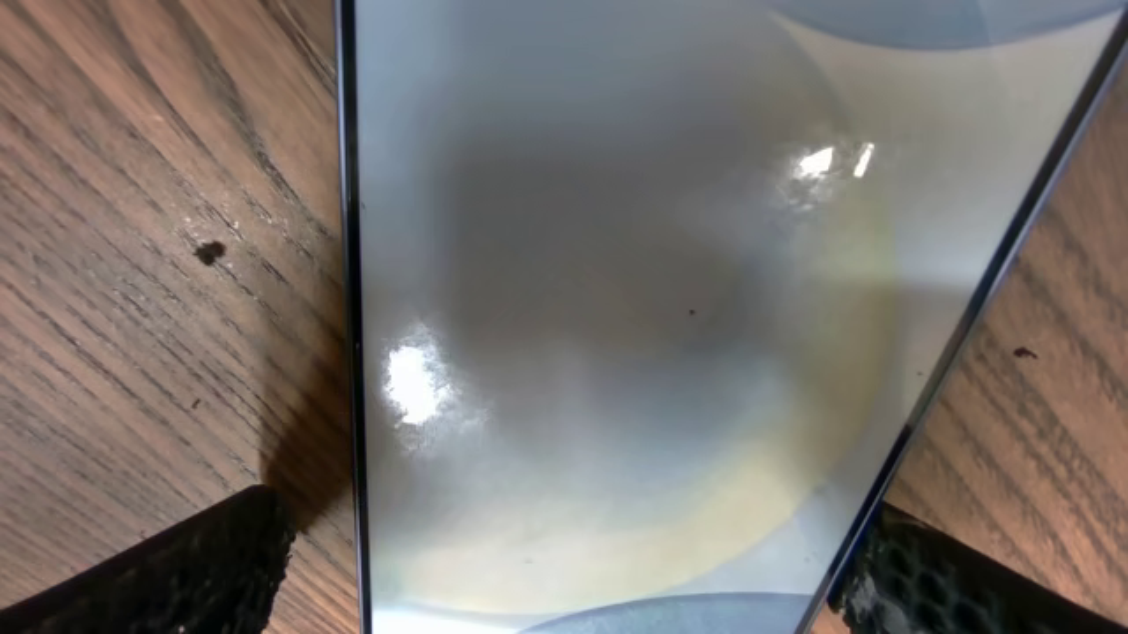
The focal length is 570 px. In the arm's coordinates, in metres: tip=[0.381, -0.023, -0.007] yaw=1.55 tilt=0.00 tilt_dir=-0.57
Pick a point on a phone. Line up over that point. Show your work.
Phone: pixel (691, 199)
Going straight down, the gripper lands at: (559, 519)
Gap right in the image ≈ 0.017 m
Gap up in the image ≈ 0.054 m
Image right, in the arm's axes = (cos(yaw), sin(yaw)) = (cos(1.55), sin(1.55)) = (0.021, 1.000)
Image up, in the arm's axes = (-sin(yaw), cos(yaw)) = (-1.000, 0.021)
Move = gap right × image right + gap up × image up = 0.017 × (0.021, 1.000) + 0.054 × (-1.000, 0.021) = (-0.054, 0.018) m
Target = tip + move = (0.381, -0.023) + (-0.054, 0.018) = (0.327, -0.005) m
Length of the move = √((-0.054)² + 0.018²) = 0.057 m
Lined up before moving (within 0.02 m)? 0.057 ≥ 0.02, so no
